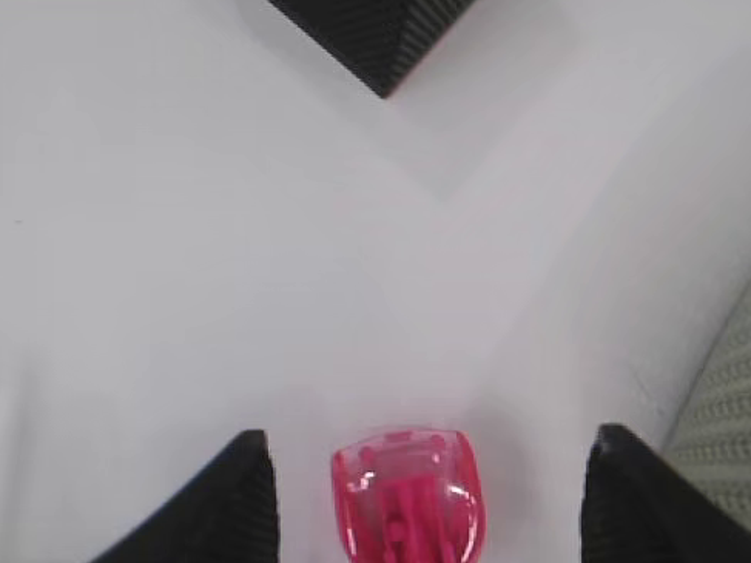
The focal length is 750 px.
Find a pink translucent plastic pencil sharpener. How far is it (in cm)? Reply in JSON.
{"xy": [406, 488], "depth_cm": 19.2}
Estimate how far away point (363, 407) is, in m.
0.209
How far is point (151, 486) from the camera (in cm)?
19.6
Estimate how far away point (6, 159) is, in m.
0.206
